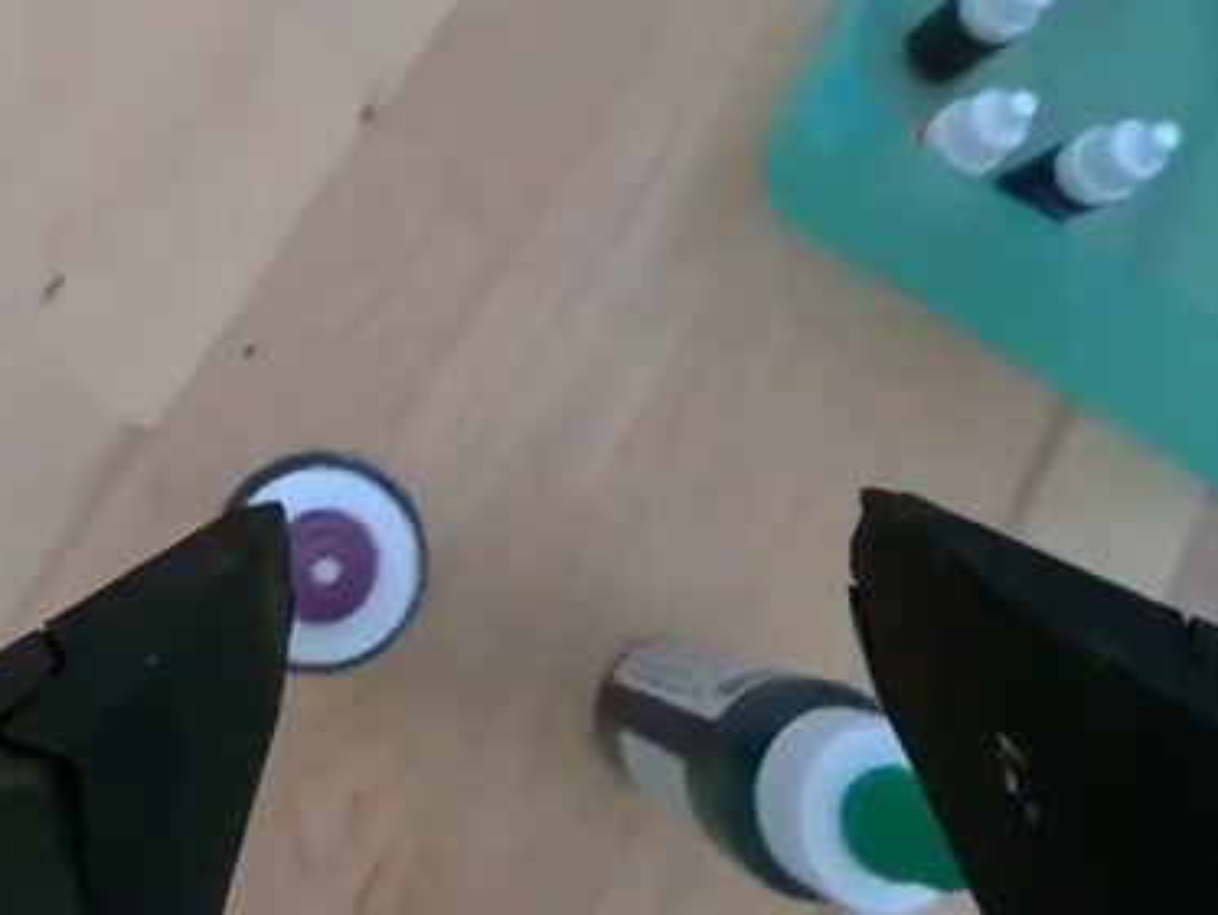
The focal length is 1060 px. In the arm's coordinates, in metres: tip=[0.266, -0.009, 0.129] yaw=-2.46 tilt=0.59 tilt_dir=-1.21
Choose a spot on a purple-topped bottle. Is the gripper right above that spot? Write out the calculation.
Purple-topped bottle: at (334, 553)
Spot straight below the gripper: (389, 544)
Offset right in the picture ≈ -0.021 m
Offset up in the picture ≈ -0.004 m
Picture right, in the arm's axes = (cos(yaw), sin(yaw)) = (cos(-2.46), sin(-2.46)) = (-0.777, -0.630)
Picture up, in the arm's axes = (-sin(yaw), cos(yaw)) = (0.630, -0.777)
Move = offset right · picture right + offset up · picture up = -0.021 · (-0.777, -0.630) + (-0.004) · (0.630, -0.777) = (0.014, 0.016) m
New position = tip + move = (0.266, -0.009) + (0.014, 0.016) = (0.280, 0.007) m
Length of the move = √(0.014² + 0.016²) = 0.021 m
Lined up (within 0.02 m)? 0.021 ≥ 0.02, so no
